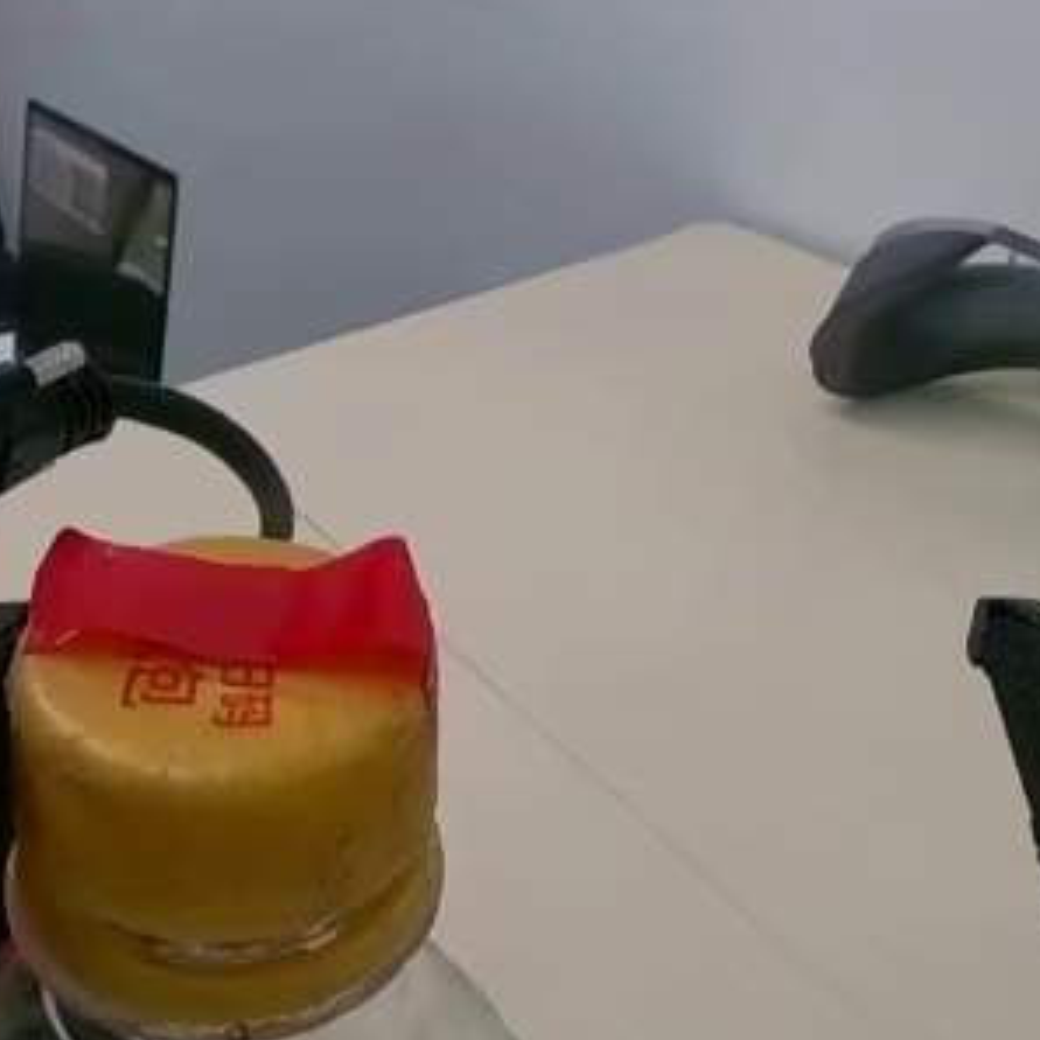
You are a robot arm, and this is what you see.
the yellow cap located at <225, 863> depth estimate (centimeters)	8.9
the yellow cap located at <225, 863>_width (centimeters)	2.9
